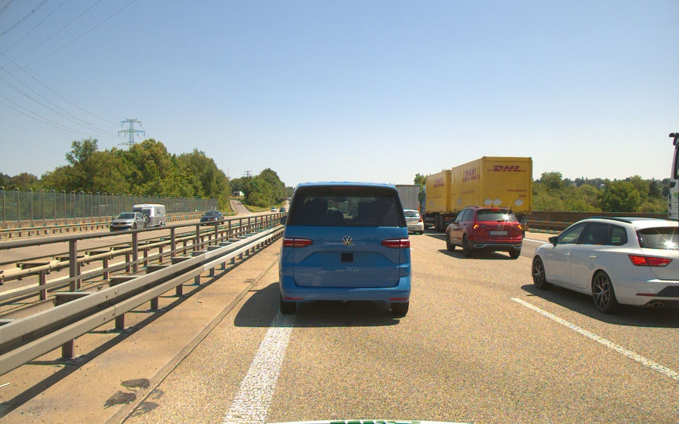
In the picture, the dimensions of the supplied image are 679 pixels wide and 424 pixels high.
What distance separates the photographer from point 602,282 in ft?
29.4

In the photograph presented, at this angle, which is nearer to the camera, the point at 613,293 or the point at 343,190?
the point at 343,190

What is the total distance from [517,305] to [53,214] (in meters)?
49.7

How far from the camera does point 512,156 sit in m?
28.6

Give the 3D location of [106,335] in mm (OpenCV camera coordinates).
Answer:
(-2659, 1353, 6375)

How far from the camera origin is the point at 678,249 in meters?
7.98

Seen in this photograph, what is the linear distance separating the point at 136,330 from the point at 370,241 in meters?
3.11

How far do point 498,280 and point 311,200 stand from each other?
6.24 meters

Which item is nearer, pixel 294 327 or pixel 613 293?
pixel 294 327

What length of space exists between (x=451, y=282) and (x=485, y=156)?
17842 mm

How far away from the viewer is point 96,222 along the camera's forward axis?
56.2m

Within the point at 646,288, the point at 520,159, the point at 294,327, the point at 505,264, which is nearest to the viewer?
the point at 294,327

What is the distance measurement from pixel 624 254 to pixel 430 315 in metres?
3.00

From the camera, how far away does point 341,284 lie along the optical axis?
768 centimetres

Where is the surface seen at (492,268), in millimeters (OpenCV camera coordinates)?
(3888, 1506, 15052)

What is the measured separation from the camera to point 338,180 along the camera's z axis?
27.4ft

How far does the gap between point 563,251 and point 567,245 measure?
0.15m

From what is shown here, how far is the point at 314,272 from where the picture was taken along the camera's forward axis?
768 cm

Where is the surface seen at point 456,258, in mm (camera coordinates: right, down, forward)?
(3503, 1507, 17936)

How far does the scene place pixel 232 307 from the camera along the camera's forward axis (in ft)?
28.8

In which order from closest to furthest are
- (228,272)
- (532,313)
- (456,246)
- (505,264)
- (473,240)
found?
(532,313) → (228,272) → (505,264) → (473,240) → (456,246)

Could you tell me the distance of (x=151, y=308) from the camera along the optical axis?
8.15 m

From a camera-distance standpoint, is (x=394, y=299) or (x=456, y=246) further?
(x=456, y=246)
